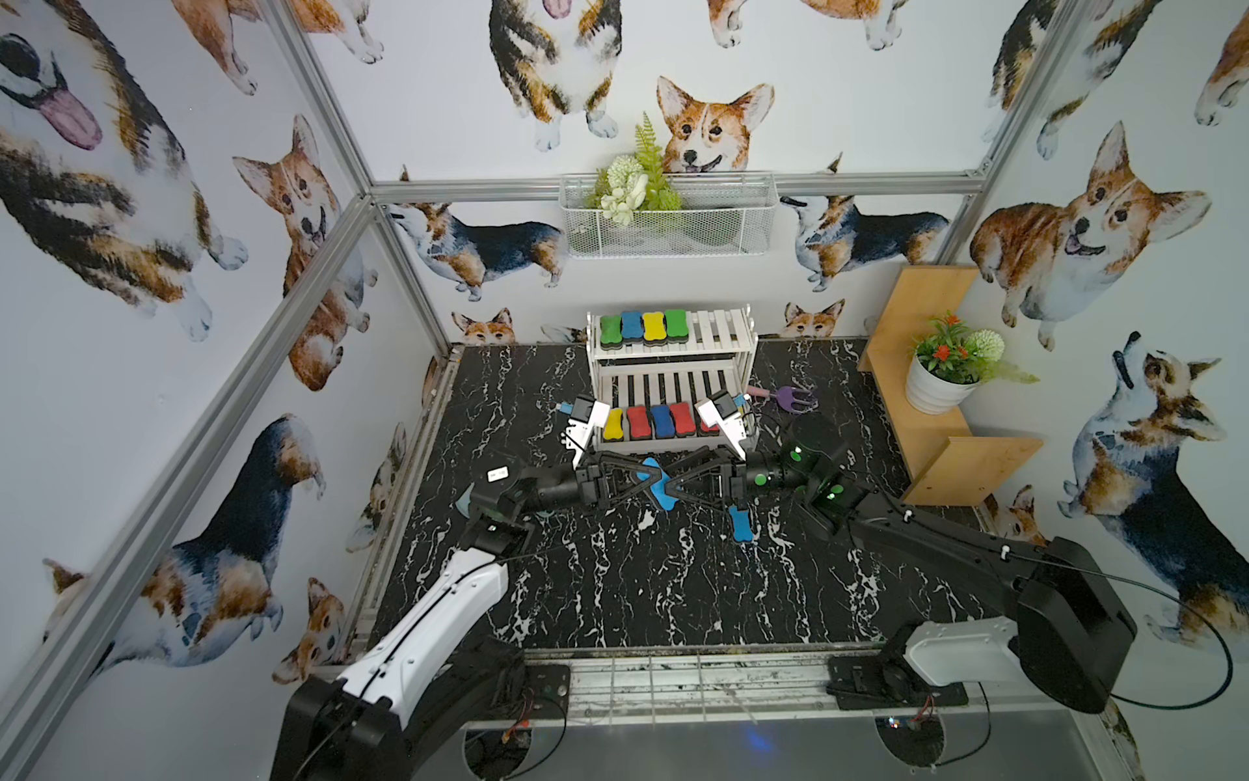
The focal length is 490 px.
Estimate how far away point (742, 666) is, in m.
0.784
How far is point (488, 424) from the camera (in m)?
1.086
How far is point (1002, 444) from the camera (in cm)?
79.6
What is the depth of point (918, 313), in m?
1.037
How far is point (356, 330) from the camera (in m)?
0.910
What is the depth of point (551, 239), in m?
1.055
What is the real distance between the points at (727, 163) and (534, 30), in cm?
39.5
